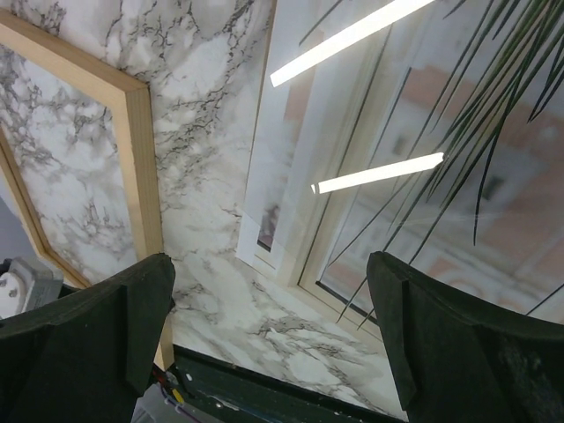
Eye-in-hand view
1. Is point (189, 395) at less than 100 cm from the camera? Yes or no?
yes
2. Note to self: check how much farther point (92, 160) is from the camera than point (167, 302). Answer in a sentence.
Point (92, 160) is farther from the camera than point (167, 302) by 21.6 cm.
3. Determine whether point (243, 389) is located at a distance greater than 26 cm from the camera. Yes or no?
yes
4. Tell me how far into the scene point (25, 322) sits, measured from the camera. Answer in a sentence.
Point (25, 322) lies at roughly 7.6 cm from the camera.
5. Looking at this photo, what's the depth of point (271, 48)? Answer in a sentence.
In camera coordinates, point (271, 48) has a depth of 17.5 cm.
6. what is distance of point (463, 211) to the camera
Answer in a sentence.
Point (463, 211) is at a depth of 15.7 cm.
7. If you measured straight from point (189, 395) to point (463, 211) with a ruler, what would you get? Answer in a sentence.
The Euclidean distance from point (189, 395) to point (463, 211) measures 55.1 cm.
